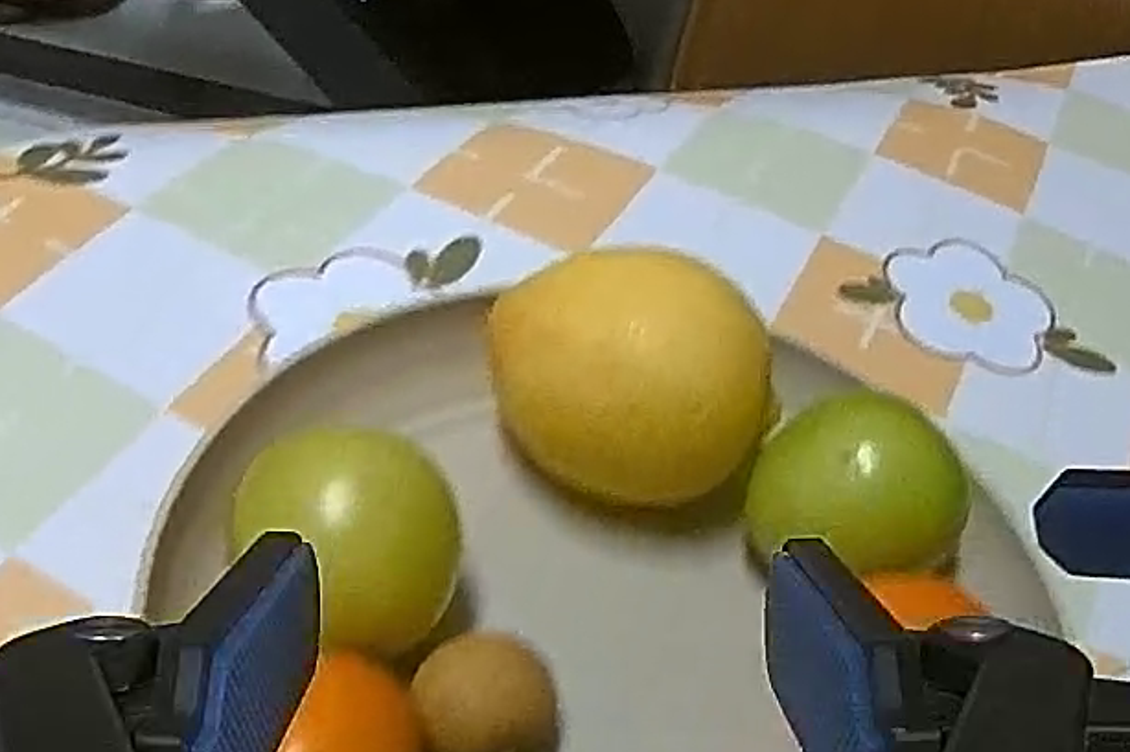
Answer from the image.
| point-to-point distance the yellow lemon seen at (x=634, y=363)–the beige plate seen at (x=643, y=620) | 5.8 centimeters. |
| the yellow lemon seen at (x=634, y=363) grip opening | 6.0 centimeters. |
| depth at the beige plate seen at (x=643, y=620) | 29.3 centimeters. |
